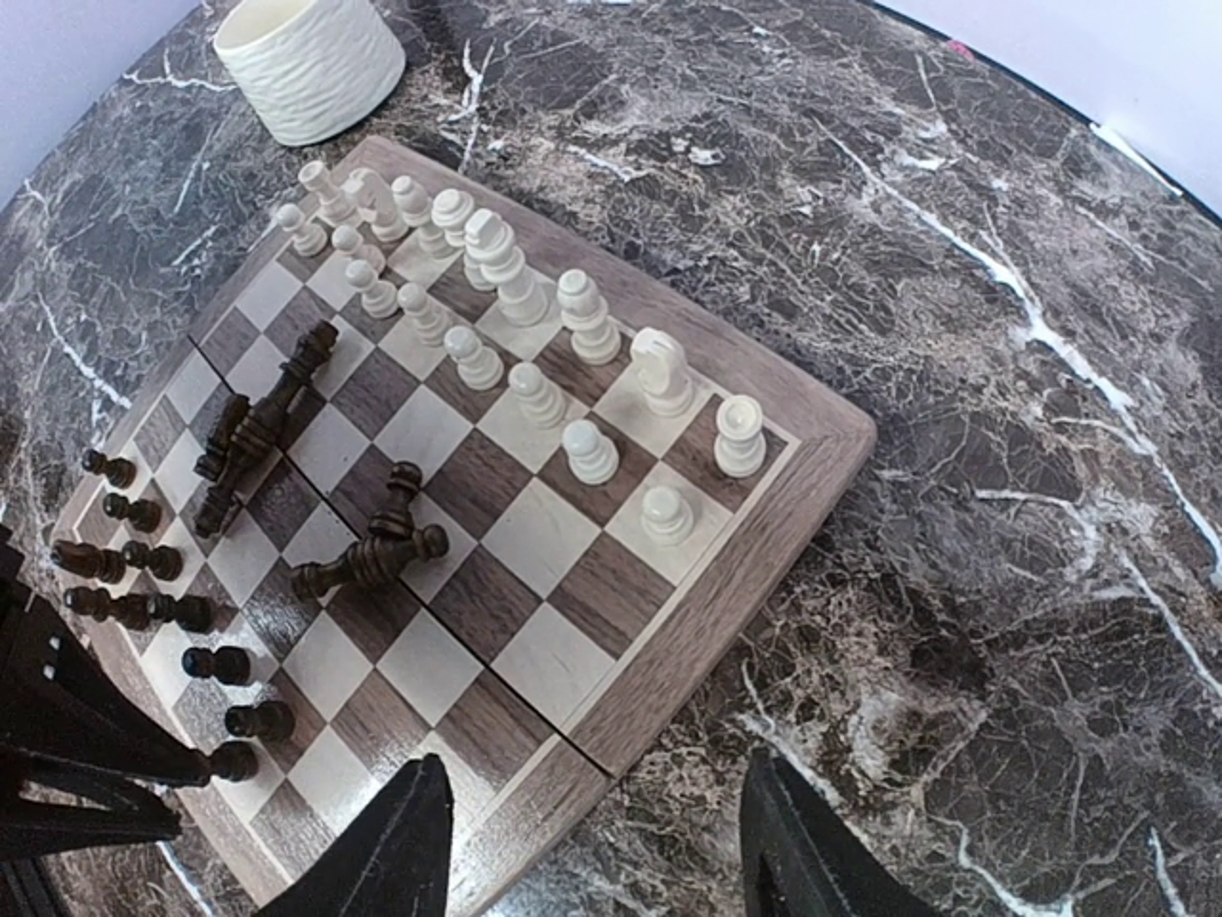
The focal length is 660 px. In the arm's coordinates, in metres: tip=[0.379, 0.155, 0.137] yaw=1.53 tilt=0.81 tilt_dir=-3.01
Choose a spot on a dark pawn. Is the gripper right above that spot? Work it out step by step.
Dark pawn: at (117, 469)
Spot straight below the gripper: (655, 740)
Error right in the image: about -0.250 m
Error up in the image: about 0.102 m
Image right, in the arm's axes = (cos(yaw), sin(yaw)) = (cos(1.53), sin(1.53)) = (0.041, 0.999)
Image up, in the arm's axes = (-sin(yaw), cos(yaw)) = (-0.999, 0.041)
Move = error right * image right + error up * image up = -0.250 * (0.041, 0.999) + 0.102 * (-0.999, 0.041) = (-0.112, -0.246) m
Target = tip + move = (0.379, 0.155) + (-0.112, -0.246) = (0.267, -0.091) m
Distance to move = sqrt((-0.112)^2 + (-0.246)^2) = 0.270 m
Lined up (within 0.02 m)? 0.270 >= 0.02, so no
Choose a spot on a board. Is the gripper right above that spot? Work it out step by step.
Board: at (537, 654)
Spot straight below the gripper: (655, 740)
Error right in the image: about -0.038 m
Error up in the image: about 0.027 m
Image right, in the arm's axes = (cos(yaw), sin(yaw)) = (cos(1.53), sin(1.53)) = (0.041, 0.999)
Image up, in the arm's axes = (-sin(yaw), cos(yaw)) = (-0.999, 0.041)
Move = error right * image right + error up * image up = -0.038 * (0.041, 0.999) + 0.027 * (-0.999, 0.041) = (-0.029, -0.037) m
Target = tip + move = (0.379, 0.155) + (-0.029, -0.037) = (0.350, 0.118) m
Distance to move = sqrt((-0.029)^2 + (-0.037)^2) = 0.047 m
Lined up (within 0.02 m)? 0.047 >= 0.02, so no
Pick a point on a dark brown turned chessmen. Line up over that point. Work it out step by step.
Dark brown turned chessmen: at (90, 562)
Spot straight below the gripper: (655, 740)
Error right in the image: about -0.245 m
Error up in the image: about 0.054 m
Image right, in the arm's axes = (cos(yaw), sin(yaw)) = (cos(1.53), sin(1.53)) = (0.041, 0.999)
Image up, in the arm's axes = (-sin(yaw), cos(yaw)) = (-0.999, 0.041)
Move = error right * image right + error up * image up = -0.245 * (0.041, 0.999) + 0.054 * (-0.999, 0.041) = (-0.064, -0.243) m
Target = tip + move = (0.379, 0.155) + (-0.064, -0.243) = (0.315, -0.088) m
Distance to move = sqrt((-0.064)^2 + (-0.243)^2) = 0.251 m
Lined up before moving (within 0.02 m)? 0.251 >= 0.02, so no
